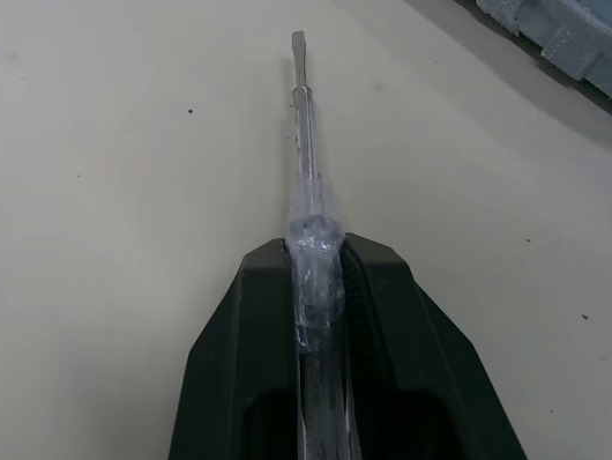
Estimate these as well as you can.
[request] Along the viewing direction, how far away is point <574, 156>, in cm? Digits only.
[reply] 12.2
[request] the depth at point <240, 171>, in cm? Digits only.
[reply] 12.0
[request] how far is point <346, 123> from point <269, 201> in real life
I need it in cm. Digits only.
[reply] 3.2
